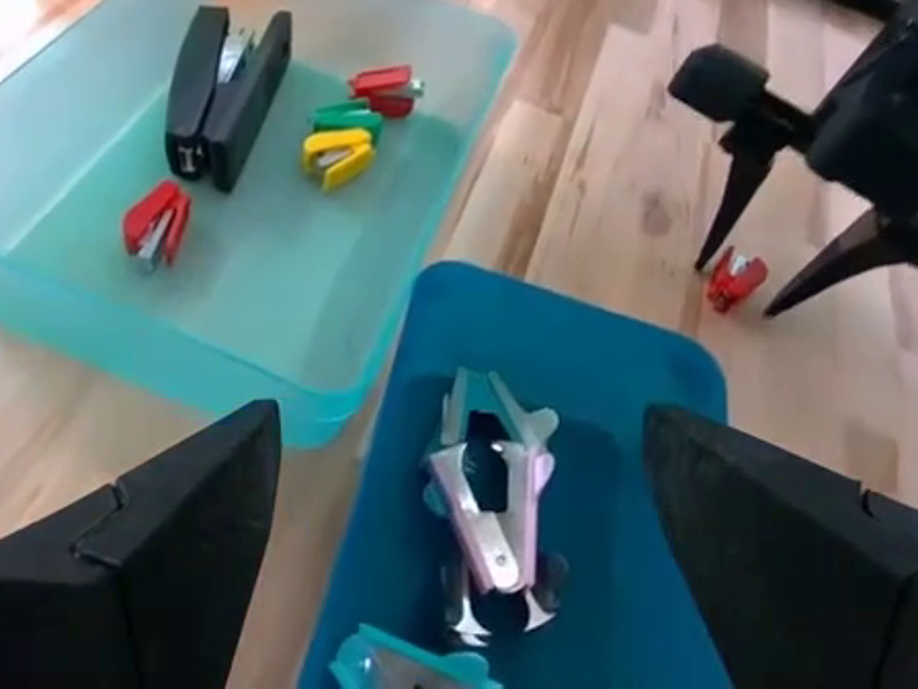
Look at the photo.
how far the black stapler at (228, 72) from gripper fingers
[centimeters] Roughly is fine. 31
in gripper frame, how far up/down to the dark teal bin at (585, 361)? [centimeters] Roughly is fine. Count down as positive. 6
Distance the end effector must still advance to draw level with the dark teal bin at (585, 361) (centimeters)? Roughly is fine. 17
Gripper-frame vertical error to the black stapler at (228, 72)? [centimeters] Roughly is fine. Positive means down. -6
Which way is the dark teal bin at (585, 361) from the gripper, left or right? right
